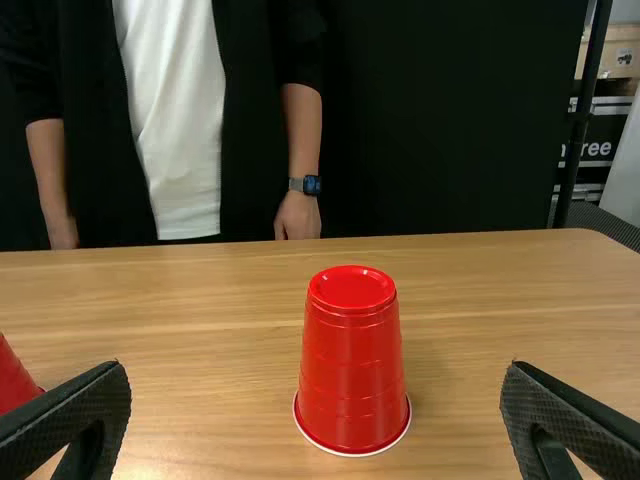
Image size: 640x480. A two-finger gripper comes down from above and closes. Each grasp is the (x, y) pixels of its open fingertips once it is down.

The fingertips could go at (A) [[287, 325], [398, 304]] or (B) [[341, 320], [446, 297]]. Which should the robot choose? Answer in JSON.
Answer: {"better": "A", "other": "finger_hits_object"}

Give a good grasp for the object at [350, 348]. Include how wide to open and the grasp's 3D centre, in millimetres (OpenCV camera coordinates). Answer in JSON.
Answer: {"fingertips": [[289, 327], [414, 329]], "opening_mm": 89, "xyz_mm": [27, 62, 278]}

